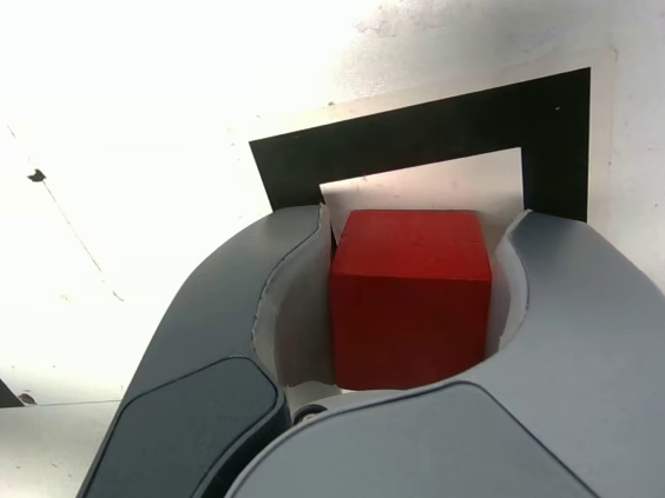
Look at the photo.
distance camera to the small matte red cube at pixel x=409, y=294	11.4 centimeters
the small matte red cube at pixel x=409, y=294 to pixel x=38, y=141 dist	13.3 centimeters
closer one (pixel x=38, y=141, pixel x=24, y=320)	pixel x=38, y=141
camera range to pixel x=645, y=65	11.9 centimeters
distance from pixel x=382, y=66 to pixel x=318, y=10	2.2 centimeters
